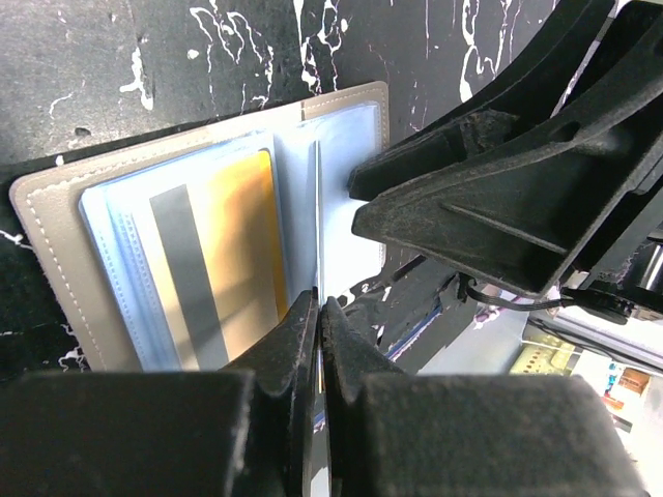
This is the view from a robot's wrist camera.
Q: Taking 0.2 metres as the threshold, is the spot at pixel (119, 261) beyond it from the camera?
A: No
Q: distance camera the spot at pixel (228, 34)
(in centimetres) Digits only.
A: 13.0
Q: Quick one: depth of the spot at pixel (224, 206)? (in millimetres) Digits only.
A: 134
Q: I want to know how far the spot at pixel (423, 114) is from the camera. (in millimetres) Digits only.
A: 234
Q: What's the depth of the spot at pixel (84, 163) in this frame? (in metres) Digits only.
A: 0.107
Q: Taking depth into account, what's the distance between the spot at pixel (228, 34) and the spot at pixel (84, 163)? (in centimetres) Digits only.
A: 6.1
